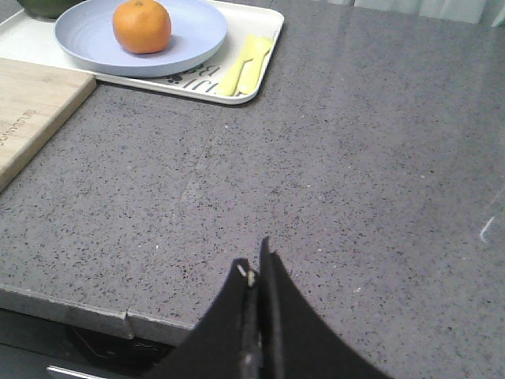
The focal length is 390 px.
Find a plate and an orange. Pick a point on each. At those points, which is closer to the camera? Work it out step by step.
Plate: pixel (83, 29), depth ≈ 56.1 cm
Orange: pixel (140, 21), depth ≈ 49.0 cm
Compare the depths: 49.0 < 56.1
Closer to the camera: orange
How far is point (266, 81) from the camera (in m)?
0.508
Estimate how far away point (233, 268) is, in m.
0.105
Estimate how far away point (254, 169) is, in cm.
38.9
